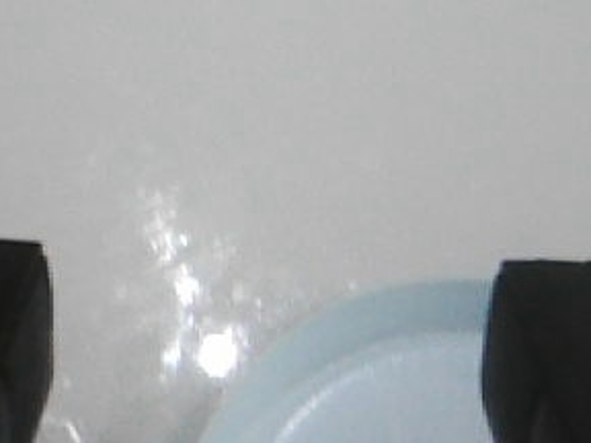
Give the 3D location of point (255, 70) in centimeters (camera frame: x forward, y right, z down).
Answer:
(45.4, -1.8, -6.8)

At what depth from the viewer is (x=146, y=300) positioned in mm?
380

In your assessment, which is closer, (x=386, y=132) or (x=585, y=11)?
(x=386, y=132)

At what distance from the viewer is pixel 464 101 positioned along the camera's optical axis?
1.444 feet

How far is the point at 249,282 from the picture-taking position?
384mm

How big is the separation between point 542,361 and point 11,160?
0.36m

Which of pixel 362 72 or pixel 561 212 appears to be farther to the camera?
pixel 362 72

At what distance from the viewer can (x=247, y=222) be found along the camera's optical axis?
1.318 feet

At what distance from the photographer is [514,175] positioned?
0.41 meters

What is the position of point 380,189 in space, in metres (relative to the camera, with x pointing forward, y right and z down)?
(0.411, 0.035, -0.013)

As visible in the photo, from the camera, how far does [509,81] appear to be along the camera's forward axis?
1.468 ft

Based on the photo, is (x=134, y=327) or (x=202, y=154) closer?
(x=134, y=327)

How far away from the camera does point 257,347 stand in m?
0.37

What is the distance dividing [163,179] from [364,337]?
10.9 cm

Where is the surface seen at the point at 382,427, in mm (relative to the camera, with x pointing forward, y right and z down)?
(349, 29, 68)

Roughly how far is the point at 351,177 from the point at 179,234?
2.93 inches

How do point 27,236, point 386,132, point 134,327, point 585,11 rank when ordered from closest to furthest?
point 134,327 < point 27,236 < point 386,132 < point 585,11

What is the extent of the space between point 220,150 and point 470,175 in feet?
0.34

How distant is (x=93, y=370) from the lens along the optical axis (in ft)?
1.19

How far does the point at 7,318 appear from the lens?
0.332 feet

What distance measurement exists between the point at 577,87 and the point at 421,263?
4.76 inches

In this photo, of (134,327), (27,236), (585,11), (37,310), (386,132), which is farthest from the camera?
(585,11)

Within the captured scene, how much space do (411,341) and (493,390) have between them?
25.8 centimetres
